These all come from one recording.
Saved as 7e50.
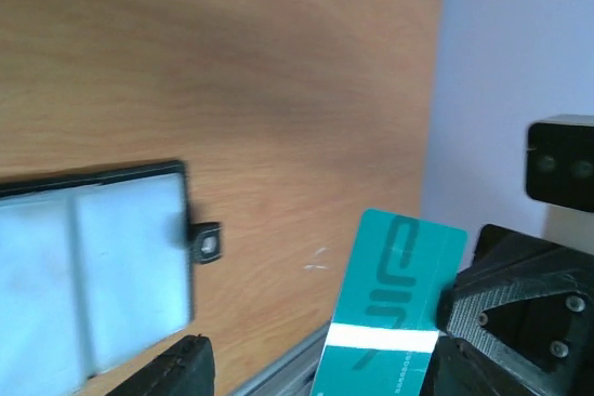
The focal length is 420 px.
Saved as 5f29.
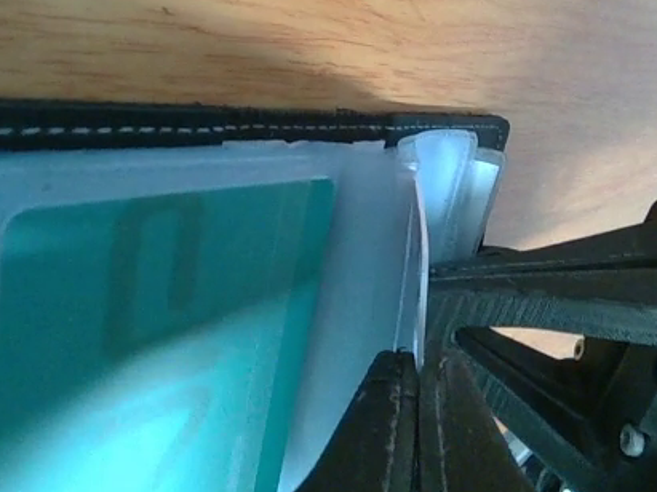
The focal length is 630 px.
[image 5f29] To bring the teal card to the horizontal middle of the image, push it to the right.
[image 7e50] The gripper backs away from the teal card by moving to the left.
